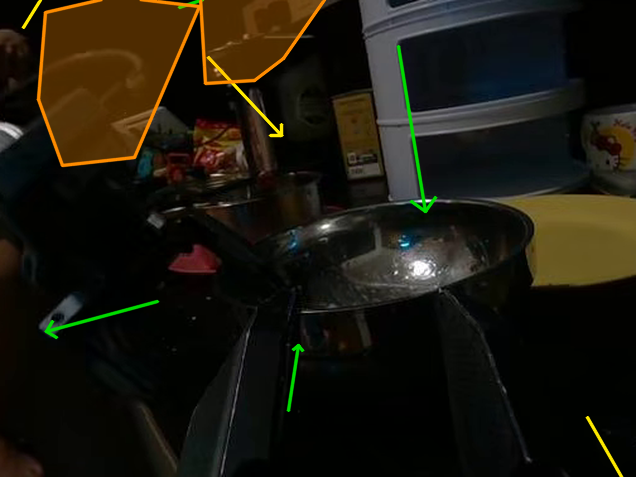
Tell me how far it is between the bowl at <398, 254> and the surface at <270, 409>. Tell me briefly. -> ~0.247 metres
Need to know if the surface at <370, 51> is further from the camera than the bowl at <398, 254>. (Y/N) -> Y
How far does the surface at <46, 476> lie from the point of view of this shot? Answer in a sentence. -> It's roughly 0.980 metres from the lens.
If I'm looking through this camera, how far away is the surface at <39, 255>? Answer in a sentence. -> The depth is 0.232 metres.
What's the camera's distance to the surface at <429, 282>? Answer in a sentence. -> The depth is 0.294 metres.
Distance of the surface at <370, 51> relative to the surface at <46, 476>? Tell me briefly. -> Around 0.968 metres.
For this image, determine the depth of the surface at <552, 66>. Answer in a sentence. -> I'd say 0.585 metres.
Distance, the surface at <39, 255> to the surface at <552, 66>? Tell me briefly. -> Just about 0.573 metres.
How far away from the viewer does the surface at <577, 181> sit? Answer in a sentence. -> The depth is 0.514 metres.
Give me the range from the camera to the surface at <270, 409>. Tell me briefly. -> 0.073 metres.
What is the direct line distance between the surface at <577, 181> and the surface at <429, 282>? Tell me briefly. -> Just about 0.309 metres.
